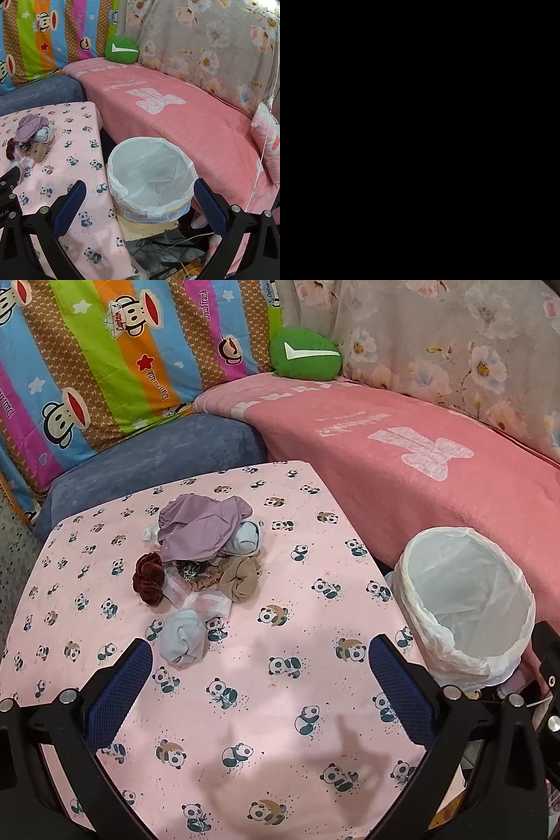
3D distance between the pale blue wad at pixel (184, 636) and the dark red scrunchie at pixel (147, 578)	10.3 cm
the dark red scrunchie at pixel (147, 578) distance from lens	31.3 cm
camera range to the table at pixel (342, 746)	21.0 cm
